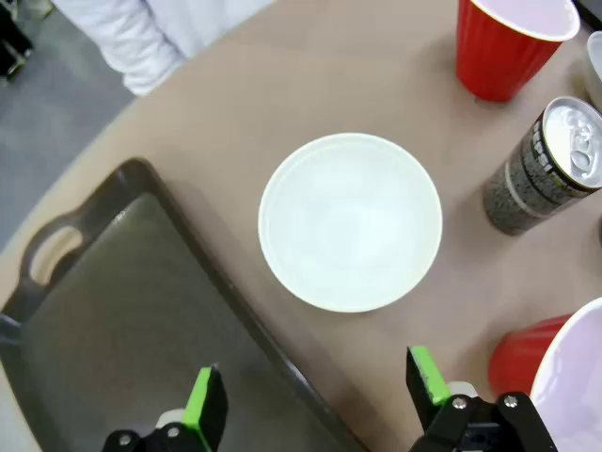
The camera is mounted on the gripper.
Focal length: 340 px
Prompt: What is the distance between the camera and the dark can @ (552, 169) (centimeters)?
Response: roughly 13.5 cm

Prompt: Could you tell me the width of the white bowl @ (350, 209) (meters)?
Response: roughly 0.109 m

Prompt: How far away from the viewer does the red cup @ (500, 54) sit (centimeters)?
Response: roughly 18.6 cm

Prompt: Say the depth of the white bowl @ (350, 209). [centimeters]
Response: roughly 20.4 cm

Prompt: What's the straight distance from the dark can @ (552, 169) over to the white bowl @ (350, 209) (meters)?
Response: roughly 0.119 m

